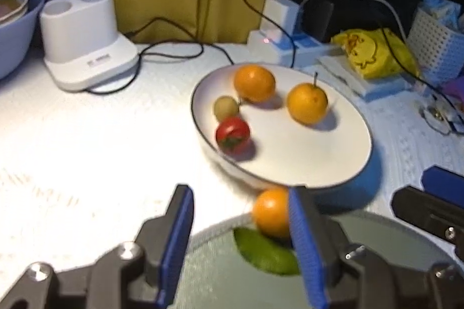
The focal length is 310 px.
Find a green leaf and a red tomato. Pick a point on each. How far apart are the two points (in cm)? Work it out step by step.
Green leaf: at (259, 250), depth ≈ 19.8 cm
Red tomato: at (231, 132), depth ≈ 25.3 cm
Gap across the image ≈ 8.2 cm
Depth gap = 25.3 - 19.8 = 5.5 cm
Total distance = sqrt(gap across the image^2 + depth gap^2) = sqrt(8.2^2 + 5.5^2) = 9.9 cm
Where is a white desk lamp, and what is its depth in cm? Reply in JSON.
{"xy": [86, 51], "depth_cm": 31.5}
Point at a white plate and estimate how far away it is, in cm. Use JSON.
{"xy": [320, 157], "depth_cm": 28.5}
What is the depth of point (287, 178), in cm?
25.6
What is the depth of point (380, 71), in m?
0.389
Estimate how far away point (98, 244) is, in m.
0.179
